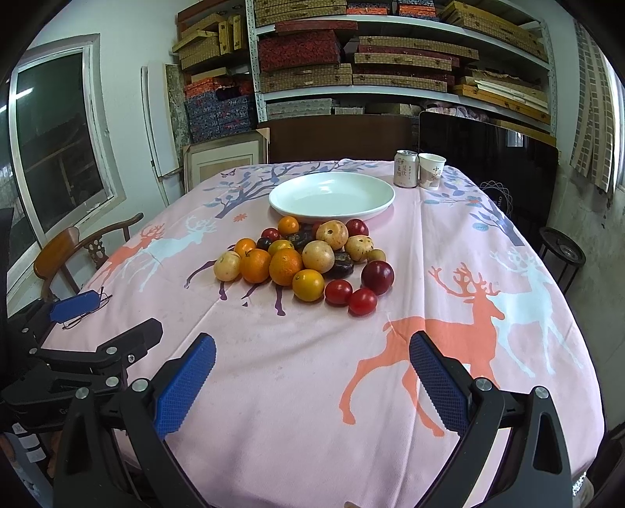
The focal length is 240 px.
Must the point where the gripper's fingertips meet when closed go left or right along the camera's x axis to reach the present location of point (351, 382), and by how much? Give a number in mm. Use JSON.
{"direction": "right", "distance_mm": 32}

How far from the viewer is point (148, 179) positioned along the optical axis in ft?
3.956

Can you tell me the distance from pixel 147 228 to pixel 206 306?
35.3 centimetres

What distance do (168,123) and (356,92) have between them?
1239mm

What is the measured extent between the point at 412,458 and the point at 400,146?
137.0 centimetres

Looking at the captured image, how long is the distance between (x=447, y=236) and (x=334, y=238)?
204mm

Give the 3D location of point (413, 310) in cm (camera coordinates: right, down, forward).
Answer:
(11.2, 4.9, 25.5)

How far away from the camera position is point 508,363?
0.176m

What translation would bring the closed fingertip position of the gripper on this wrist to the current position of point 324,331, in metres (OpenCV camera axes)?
(0.010, 0.031, 0.118)

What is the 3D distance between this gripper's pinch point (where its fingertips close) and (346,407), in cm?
9.6

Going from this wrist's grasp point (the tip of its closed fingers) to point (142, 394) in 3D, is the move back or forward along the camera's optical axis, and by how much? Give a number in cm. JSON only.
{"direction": "back", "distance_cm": 7.3}

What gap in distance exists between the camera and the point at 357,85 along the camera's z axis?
1028mm

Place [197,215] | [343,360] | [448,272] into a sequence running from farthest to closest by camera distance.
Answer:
[197,215], [448,272], [343,360]

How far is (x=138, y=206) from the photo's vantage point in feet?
3.827

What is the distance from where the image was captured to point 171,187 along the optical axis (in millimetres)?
1419

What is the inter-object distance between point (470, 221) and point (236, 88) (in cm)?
172.3

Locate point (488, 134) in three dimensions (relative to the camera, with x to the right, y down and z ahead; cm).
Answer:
(93.2, -70.6, 88.7)

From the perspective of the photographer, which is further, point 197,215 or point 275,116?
point 275,116

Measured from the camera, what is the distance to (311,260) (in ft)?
0.936

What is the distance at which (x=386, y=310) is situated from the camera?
0.260m

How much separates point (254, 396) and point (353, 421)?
8.9cm

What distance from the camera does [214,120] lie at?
52.90 inches

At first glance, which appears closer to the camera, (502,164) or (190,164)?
(502,164)

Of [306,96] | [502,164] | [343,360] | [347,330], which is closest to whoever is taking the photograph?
[343,360]

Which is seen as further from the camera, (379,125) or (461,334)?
(379,125)

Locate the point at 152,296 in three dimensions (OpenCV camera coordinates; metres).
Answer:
(-0.244, 0.045, 0.302)

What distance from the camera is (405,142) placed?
1137 mm
